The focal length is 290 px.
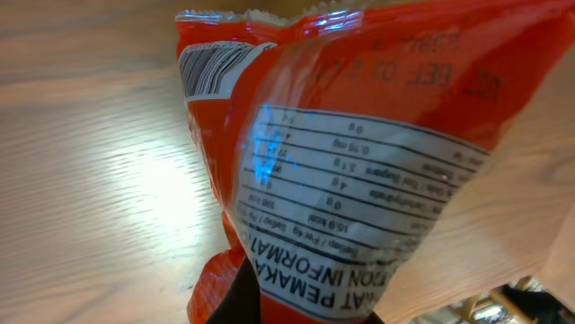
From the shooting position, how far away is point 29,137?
21.0 cm

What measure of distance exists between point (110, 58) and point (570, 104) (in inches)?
18.80

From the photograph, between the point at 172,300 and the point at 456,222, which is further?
the point at 456,222

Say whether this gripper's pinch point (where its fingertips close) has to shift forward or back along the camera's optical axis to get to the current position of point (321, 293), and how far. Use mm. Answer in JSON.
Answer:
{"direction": "back", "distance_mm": 37}

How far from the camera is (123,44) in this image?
199 mm

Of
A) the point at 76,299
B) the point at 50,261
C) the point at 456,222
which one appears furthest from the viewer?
the point at 456,222

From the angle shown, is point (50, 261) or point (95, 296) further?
point (95, 296)

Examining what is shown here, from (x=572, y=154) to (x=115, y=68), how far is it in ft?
1.77

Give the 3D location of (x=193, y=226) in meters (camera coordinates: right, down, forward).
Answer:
(-0.088, 0.063, 0.282)

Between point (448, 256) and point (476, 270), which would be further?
point (476, 270)

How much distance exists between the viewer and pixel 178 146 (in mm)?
242

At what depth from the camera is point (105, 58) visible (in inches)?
7.87

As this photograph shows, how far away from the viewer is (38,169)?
0.22 m

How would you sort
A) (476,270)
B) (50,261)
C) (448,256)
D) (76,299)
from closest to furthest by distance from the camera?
(50,261), (76,299), (448,256), (476,270)

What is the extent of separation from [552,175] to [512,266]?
18.3cm

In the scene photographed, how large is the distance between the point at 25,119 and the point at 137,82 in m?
0.08

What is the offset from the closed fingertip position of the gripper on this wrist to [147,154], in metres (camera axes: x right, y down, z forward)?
(-0.112, -0.040, 0.143)

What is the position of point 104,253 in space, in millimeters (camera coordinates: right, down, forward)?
(-168, 86, 270)

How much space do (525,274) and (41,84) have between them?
0.72 metres

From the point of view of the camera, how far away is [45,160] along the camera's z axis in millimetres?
219

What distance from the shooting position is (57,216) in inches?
9.51

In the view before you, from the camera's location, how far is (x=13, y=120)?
0.20m

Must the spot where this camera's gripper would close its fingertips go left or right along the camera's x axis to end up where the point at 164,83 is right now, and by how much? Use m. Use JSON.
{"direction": "left", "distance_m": 0.089}

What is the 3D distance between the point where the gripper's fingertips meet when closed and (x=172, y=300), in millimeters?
281

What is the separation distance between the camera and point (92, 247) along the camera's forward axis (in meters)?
0.26

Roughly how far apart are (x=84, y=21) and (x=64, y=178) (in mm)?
122

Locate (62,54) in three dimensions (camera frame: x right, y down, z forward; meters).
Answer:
(-0.148, -0.071, 0.192)
